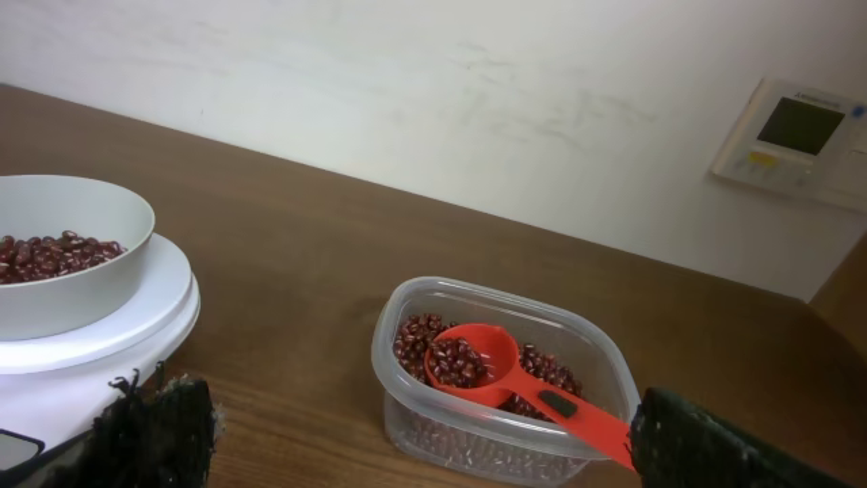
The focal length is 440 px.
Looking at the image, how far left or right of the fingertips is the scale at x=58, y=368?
0.20m left
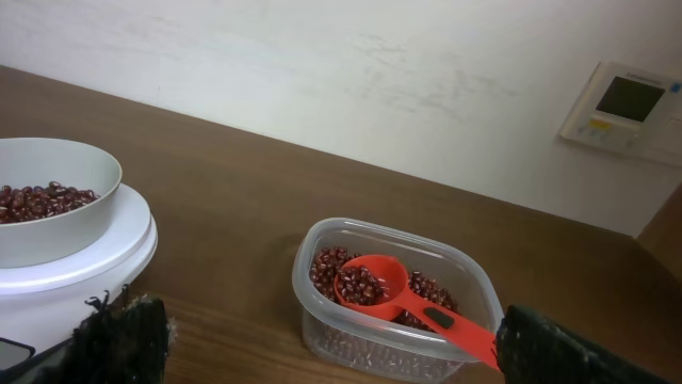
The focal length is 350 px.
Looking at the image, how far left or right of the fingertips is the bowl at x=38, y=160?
0.25m left
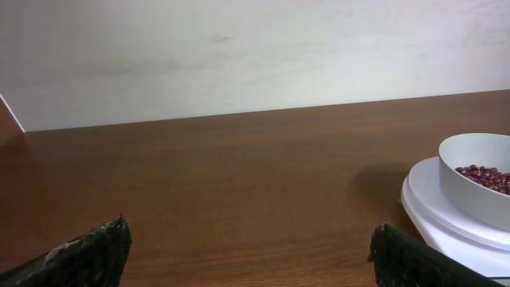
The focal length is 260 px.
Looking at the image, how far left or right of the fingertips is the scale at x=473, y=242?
0.21m right
